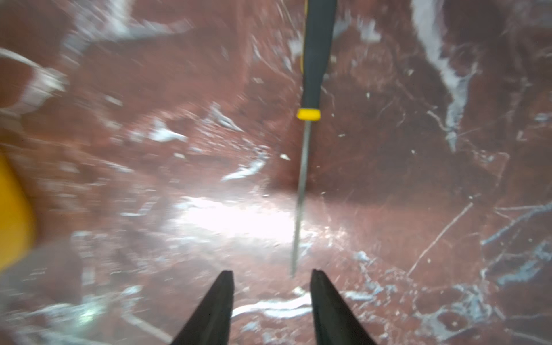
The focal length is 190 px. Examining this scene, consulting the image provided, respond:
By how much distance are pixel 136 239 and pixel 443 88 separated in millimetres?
237

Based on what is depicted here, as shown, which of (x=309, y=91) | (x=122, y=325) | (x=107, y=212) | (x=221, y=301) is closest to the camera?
(x=221, y=301)

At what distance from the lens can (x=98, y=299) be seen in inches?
7.35

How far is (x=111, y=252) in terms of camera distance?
0.558 feet

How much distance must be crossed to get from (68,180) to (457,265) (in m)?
0.30

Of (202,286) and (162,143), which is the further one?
(202,286)

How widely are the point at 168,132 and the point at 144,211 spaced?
0.216 ft

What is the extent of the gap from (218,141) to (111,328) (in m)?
0.22

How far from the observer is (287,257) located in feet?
0.48

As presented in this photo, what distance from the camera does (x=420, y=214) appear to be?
0.13m

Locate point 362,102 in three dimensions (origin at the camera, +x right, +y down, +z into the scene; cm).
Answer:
(5.4, -3.8, 11.5)

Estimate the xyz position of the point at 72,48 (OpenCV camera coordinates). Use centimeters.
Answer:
(-13.5, -7.7, 13.1)

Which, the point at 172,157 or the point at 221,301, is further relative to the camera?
the point at 172,157

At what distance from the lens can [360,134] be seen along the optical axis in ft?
0.39

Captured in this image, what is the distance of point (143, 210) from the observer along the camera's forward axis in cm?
15.5

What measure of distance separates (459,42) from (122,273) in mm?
287

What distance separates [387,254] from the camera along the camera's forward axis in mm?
136

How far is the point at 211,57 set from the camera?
0.12 meters

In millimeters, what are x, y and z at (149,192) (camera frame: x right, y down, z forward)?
(-95, 16, 150)

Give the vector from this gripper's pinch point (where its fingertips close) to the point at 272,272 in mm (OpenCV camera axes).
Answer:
(0, 25, 57)

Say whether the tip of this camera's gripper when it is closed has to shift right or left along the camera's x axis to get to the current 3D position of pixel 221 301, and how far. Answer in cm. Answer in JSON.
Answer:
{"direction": "left", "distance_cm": 2.0}

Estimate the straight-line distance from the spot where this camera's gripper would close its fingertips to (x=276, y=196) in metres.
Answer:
0.05

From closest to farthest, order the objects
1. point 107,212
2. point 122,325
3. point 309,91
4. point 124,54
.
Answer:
point 309,91 → point 124,54 → point 107,212 → point 122,325

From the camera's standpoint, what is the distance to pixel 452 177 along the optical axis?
118 millimetres

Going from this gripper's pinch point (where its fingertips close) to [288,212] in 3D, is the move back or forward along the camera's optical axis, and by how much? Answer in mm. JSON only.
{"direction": "forward", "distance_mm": 43}

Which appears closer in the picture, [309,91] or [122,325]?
[309,91]

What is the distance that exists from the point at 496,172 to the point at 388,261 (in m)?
0.08
